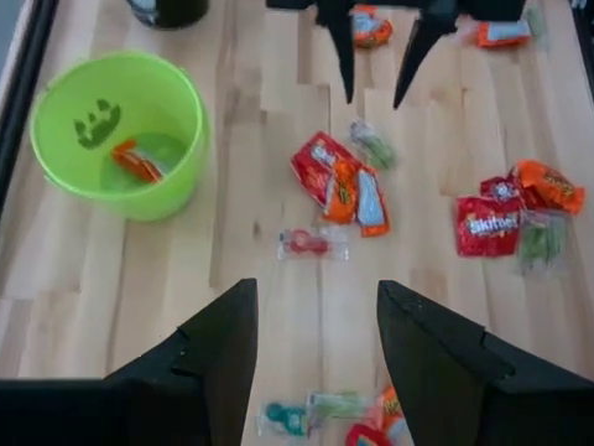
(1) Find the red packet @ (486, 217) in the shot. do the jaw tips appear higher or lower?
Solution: In the shot, the jaw tips appear lower than the red packet @ (486, 217).
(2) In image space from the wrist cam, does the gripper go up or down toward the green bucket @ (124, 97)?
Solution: Shift up.
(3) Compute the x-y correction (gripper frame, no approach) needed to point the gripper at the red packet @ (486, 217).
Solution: Shift 22.2 cm right and 9.1 cm down.
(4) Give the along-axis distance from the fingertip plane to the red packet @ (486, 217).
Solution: Close to 33.8 cm.
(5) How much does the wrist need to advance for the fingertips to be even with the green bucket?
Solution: 34.1 cm more.
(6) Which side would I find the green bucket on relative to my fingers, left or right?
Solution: Left, as far as I can tell.
